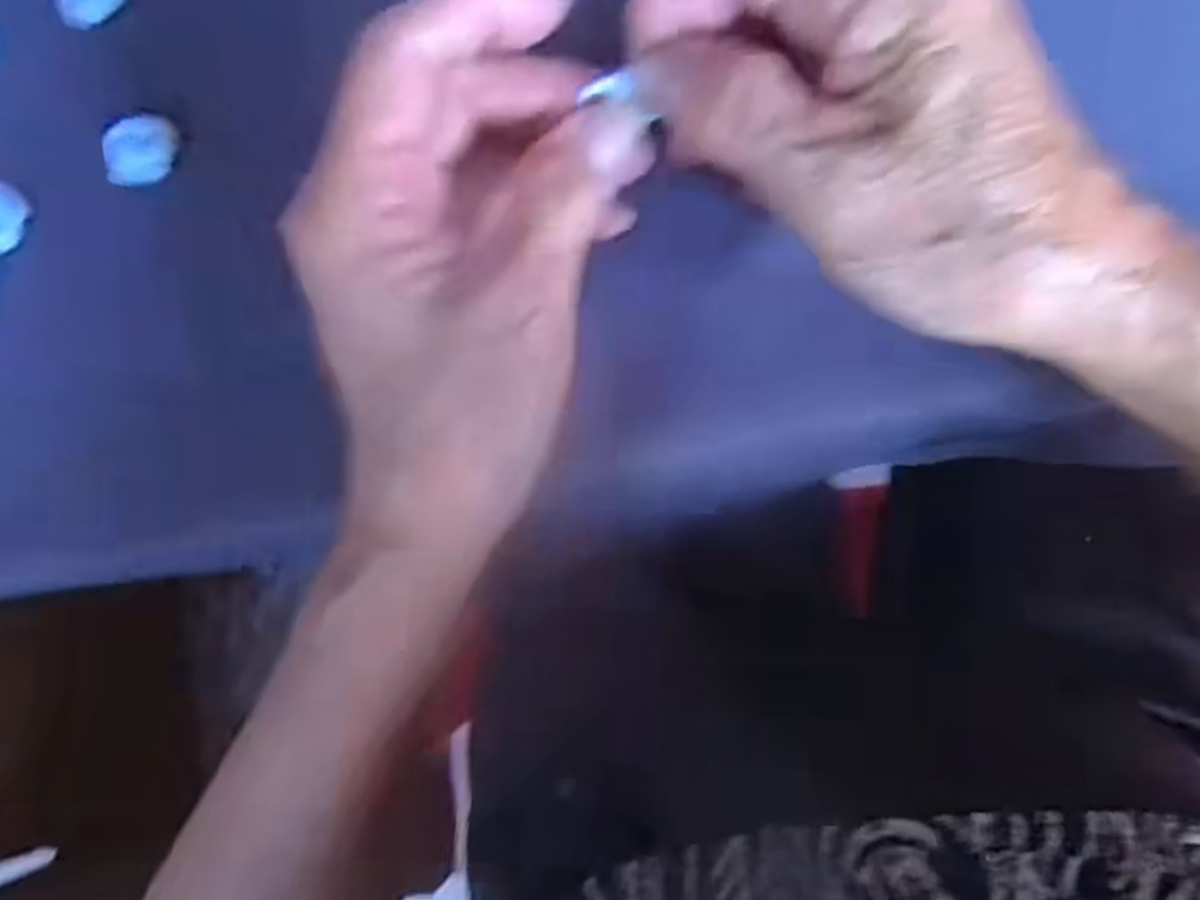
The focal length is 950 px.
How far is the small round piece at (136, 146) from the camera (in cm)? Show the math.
Opposite edges: (101, 147), (180, 147)
Actual size ≈ 2.6 cm
Size in the image = 180 - 101 = 79 px
Distance = focal length * actual size / size in the image = 950 * 2.6 / 79 = 31.3 cm
